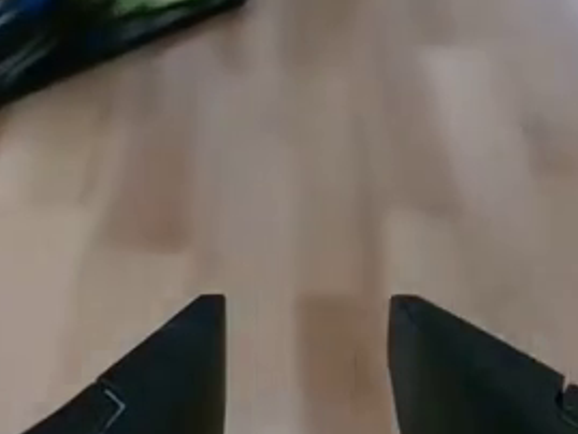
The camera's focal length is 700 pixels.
Tell me the distance between the camera and the organizer near (31,9).
Answer:
0.356 meters
Measure how far the spot at pixel (200,95) and the organizer near (31,9) are from each other.
Answer:
0.099 meters
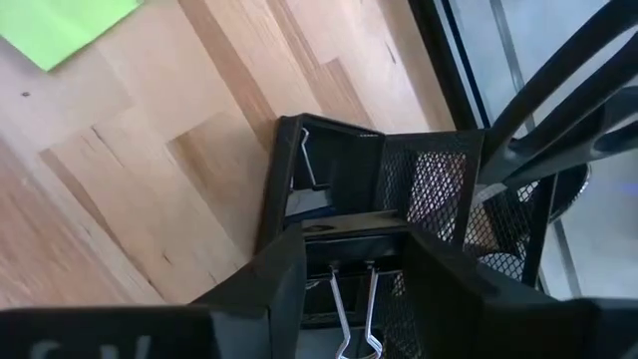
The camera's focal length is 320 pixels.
Tell me the distance between the camera and the spot at pixel (275,156).
Answer:
0.185 meters
Measure how far the small black binder clip near (351,253) and the spot at pixel (436,158) are from each other.
Answer:
0.113 meters
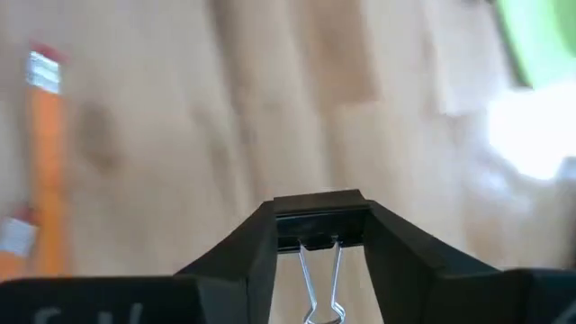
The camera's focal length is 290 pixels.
Tell me the distance between the camera and the black binder clip near (319,228).
Answer:
0.096 meters
Measure how far the black binder clip near (319,228) and the spot at pixel (295,236) are from each other.
Answer:
0.008 meters
